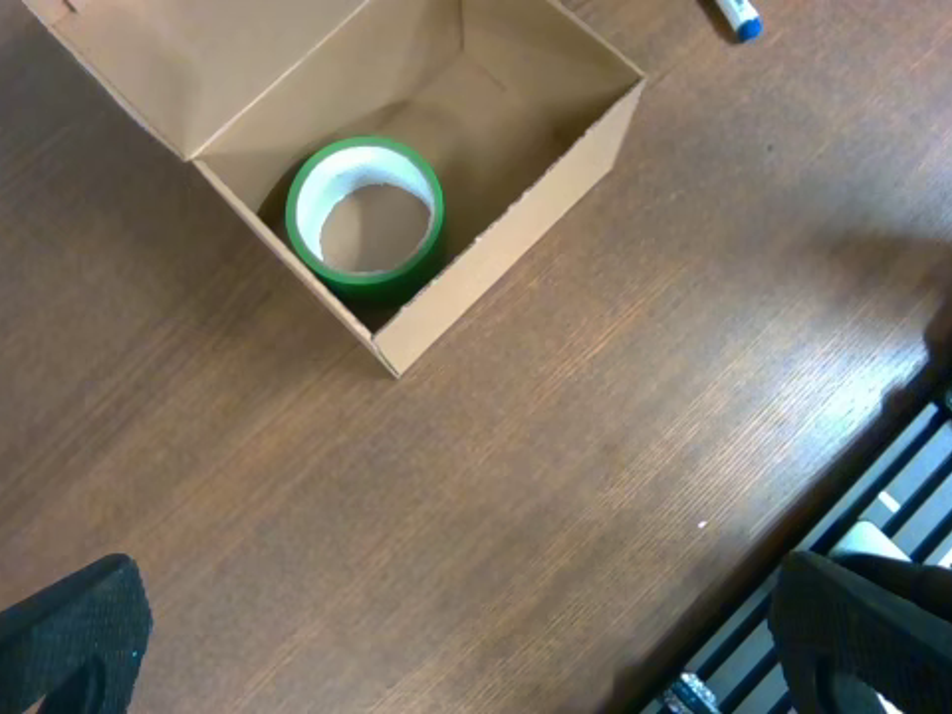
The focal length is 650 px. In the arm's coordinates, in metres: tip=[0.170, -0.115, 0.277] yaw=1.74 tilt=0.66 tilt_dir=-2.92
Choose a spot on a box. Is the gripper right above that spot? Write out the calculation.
Box: pixel (486, 80)
Going straight down, the gripper lands at: (482, 512)
Gap right in the image ≈ 0.000 m
Gap up in the image ≈ 0.282 m
Image right, in the arm's axes = (cos(yaw), sin(yaw)) = (cos(1.74), sin(1.74)) = (-0.168, 0.986)
Image up, in the arm's axes = (-sin(yaw), cos(yaw)) = (-0.986, -0.168)
Move = gap right × image right + gap up × image up = 0.000 × (-0.168, 0.986) + 0.282 × (-0.986, -0.168) = (-0.278, -0.047) m
Target = tip + move = (0.170, -0.115) + (-0.278, -0.047) = (-0.108, -0.162) m
Distance to move = √((-0.278)² + (-0.047)²) = 0.282 m
Lined up (within 0.02 m)? 0.282 ≥ 0.02, so no
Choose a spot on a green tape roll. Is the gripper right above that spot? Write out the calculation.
Green tape roll: pixel (361, 161)
Going straight down, the gripper lands at: (482, 512)
Gap right in the image ≈ -0.074 m
Gap up in the image ≈ 0.204 m
Image right, in the arm's axes = (cos(yaw), sin(yaw)) = (cos(1.74), sin(1.74)) = (-0.168, 0.986)
Image up, in the arm's axes = (-sin(yaw), cos(yaw)) = (-0.986, -0.168)
Move = gap right × image right + gap up × image up = -0.074 × (-0.168, 0.986) + 0.204 × (-0.986, -0.168) = (-0.189, -0.107) m
Target = tip + move = (0.170, -0.115) + (-0.189, -0.107) = (-0.019, -0.222) m
Distance to move = √((-0.189)² + (-0.107)²) = 0.217 m
Lined up (within 0.02 m)? 0.217 ≥ 0.02, so no
